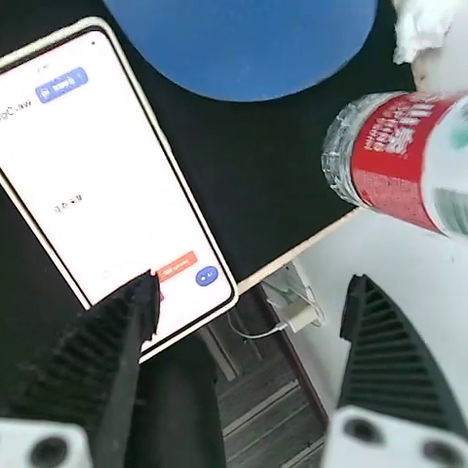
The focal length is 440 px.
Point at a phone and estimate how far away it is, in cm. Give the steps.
Position in the image: (80, 166)
Opposite edges: (20, 49), (172, 342)
Apparent size = sqrt((172 - 20)^2 + (342 - 49)^2) = 330 px
Real size ≈ 16.5 cm
Distance = focal length * real size / apparent size = 440 * 16.5 / 330 = 22.0 cm
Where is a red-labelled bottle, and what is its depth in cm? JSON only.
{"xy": [426, 166], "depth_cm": 17.9}
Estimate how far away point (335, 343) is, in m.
0.815
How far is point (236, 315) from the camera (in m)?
1.179
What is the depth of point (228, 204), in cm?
25.1
